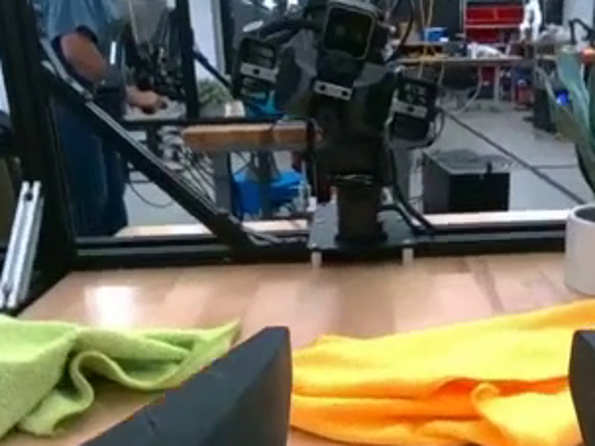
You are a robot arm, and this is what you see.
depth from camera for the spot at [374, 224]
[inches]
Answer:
30.0 in
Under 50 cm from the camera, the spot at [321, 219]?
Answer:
No
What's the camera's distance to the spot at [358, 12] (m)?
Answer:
0.587 m
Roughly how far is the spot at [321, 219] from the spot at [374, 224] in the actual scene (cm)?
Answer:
8.9 cm
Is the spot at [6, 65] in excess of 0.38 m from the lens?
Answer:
Yes
